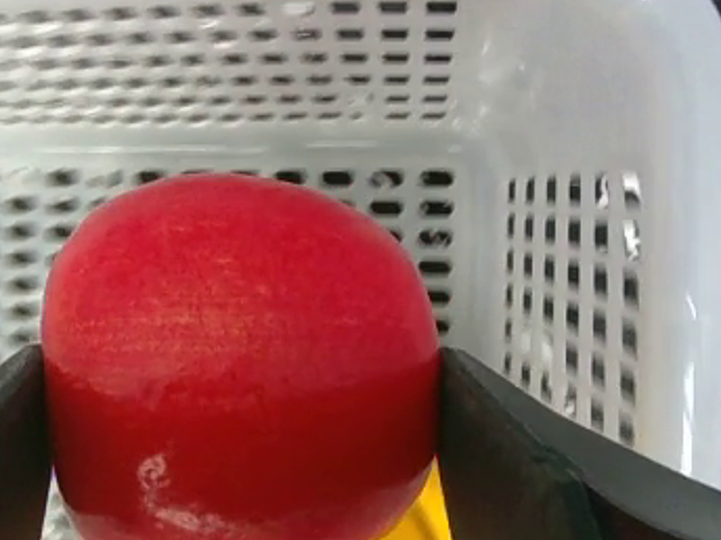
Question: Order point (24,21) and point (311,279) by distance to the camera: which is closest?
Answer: point (311,279)

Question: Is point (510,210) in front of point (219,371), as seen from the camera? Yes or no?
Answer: no

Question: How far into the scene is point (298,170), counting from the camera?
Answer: 10.7 inches

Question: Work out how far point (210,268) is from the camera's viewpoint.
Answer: 4.8 inches

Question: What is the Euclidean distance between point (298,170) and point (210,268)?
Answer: 6.1 inches

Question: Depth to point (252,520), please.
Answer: 4.7 inches

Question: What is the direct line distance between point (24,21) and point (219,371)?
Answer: 4.5 inches

